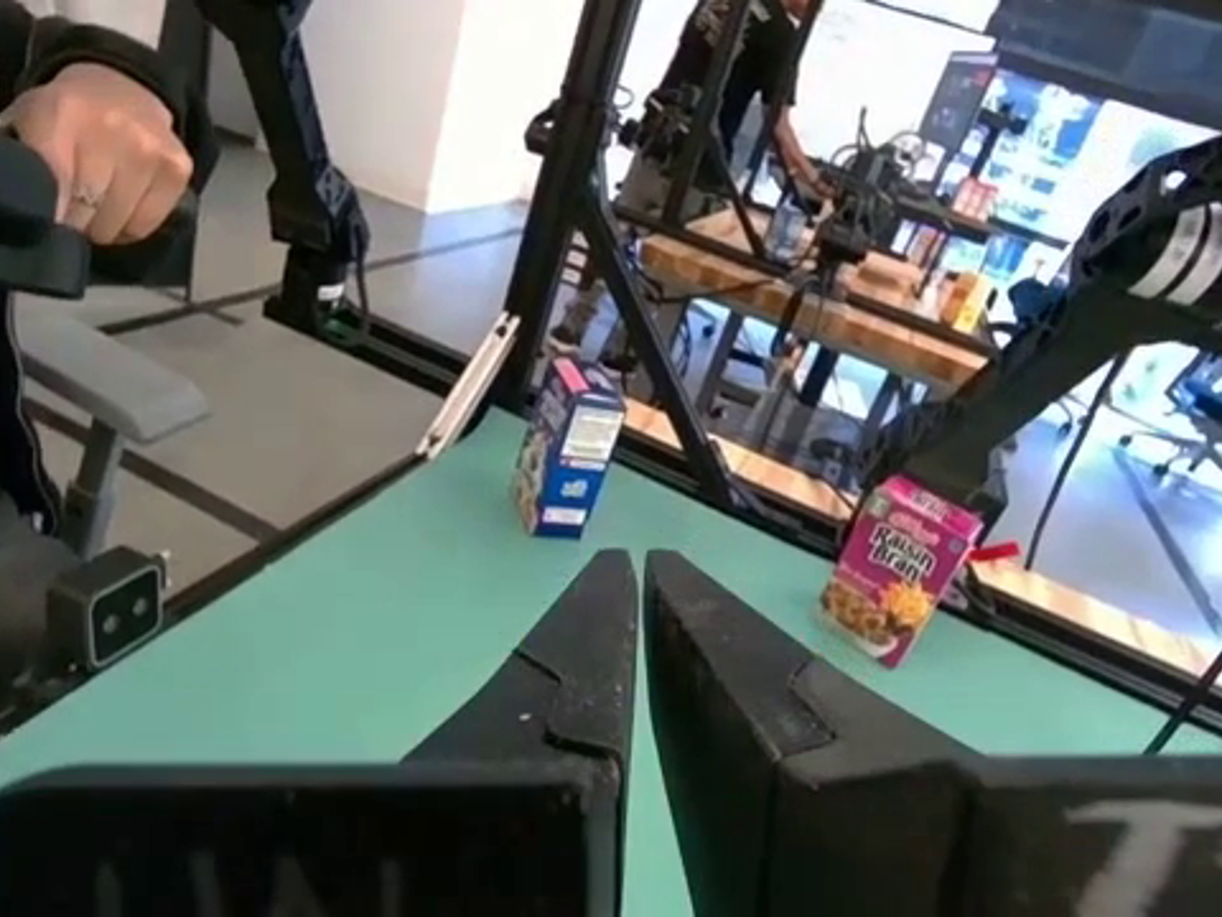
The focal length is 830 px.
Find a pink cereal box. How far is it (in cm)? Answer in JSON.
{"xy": [912, 538], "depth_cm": 58.6}
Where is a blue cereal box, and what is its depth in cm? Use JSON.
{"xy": [576, 421], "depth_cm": 59.3}
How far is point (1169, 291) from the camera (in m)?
0.42
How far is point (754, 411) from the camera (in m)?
2.96
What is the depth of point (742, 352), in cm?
310.3
